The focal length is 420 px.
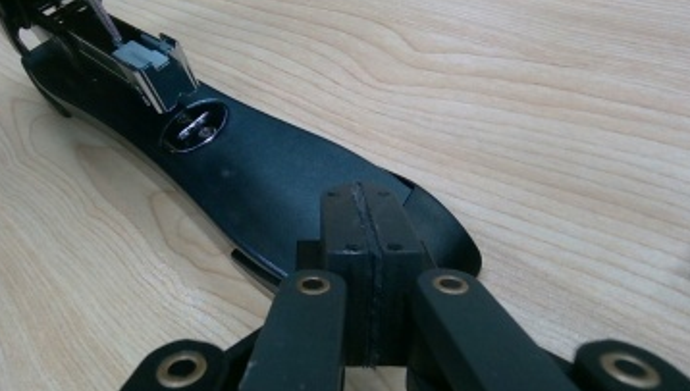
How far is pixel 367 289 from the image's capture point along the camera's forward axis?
7.3 centimetres

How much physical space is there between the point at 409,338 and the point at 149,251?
0.101 metres

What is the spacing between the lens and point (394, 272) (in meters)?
0.072

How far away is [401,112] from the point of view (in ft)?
0.531

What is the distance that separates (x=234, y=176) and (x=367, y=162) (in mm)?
46

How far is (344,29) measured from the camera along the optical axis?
0.201 m

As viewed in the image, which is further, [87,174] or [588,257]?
[87,174]

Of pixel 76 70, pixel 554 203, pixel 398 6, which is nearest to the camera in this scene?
pixel 554 203

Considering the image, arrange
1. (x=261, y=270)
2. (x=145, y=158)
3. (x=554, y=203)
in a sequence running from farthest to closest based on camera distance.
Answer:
(x=145, y=158)
(x=554, y=203)
(x=261, y=270)

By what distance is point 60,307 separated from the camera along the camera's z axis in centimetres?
13.1

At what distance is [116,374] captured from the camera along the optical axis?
116 millimetres

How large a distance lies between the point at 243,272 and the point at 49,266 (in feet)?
0.244

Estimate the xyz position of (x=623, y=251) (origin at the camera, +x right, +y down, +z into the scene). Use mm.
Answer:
(75, 15, 118)

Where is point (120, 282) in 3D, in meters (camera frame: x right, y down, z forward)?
(-0.074, 0.029, 0.134)

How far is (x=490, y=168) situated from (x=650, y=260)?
0.049 meters

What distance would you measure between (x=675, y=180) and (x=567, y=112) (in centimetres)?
3.8

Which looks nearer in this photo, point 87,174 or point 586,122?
point 586,122

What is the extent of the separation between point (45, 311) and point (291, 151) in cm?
9.7

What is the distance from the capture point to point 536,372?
51 millimetres

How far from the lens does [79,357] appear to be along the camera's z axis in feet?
0.394

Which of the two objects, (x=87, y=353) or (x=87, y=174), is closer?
(x=87, y=353)

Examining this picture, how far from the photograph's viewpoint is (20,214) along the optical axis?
159mm

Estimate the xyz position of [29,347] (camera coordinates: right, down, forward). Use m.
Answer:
(-0.098, 0.048, 0.124)
